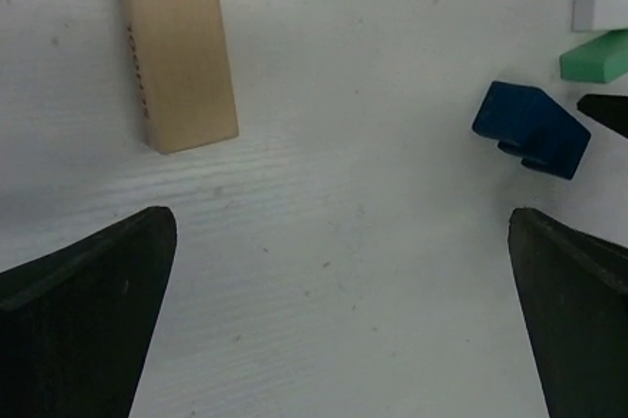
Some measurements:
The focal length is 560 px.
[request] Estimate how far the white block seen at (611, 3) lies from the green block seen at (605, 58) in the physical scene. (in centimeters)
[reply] 3.6 centimeters
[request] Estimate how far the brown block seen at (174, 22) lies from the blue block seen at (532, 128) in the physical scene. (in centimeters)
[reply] 18.1 centimeters
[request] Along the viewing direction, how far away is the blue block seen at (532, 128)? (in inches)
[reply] 11.2 inches
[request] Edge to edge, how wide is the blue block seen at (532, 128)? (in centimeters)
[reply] 3.4 centimeters
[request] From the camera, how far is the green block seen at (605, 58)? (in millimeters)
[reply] 315 millimeters
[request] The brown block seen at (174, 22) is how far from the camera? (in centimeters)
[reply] 18.4 centimeters
